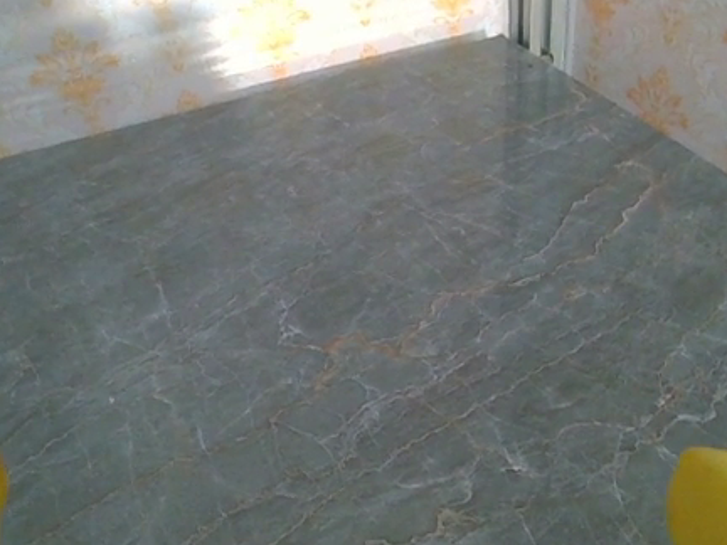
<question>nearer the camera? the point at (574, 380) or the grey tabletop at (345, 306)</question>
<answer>Going with the point at (574, 380).</answer>
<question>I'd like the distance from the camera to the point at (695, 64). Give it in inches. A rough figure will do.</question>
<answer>I'd say 16 inches.</answer>
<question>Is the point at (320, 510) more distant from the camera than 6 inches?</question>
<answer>Yes.</answer>
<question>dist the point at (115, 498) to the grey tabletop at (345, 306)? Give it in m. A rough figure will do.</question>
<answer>About 0.11 metres apart.</answer>
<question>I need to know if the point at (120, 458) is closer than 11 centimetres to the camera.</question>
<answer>No.</answer>
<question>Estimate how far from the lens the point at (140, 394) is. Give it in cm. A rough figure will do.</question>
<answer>Around 25 centimetres.</answer>
